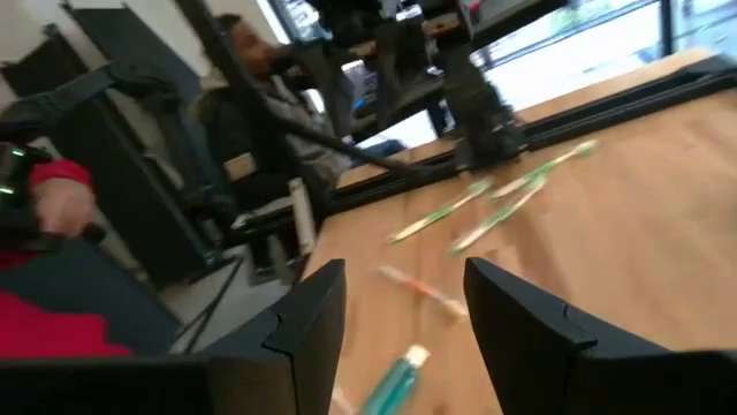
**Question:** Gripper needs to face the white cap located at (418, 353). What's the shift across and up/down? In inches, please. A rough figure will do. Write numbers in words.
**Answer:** one inch to the right and ten inches down

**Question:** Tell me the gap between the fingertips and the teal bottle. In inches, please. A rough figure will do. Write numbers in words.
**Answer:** thirteen inches

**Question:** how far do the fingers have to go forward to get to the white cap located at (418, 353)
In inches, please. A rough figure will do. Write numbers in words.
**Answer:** nine inches

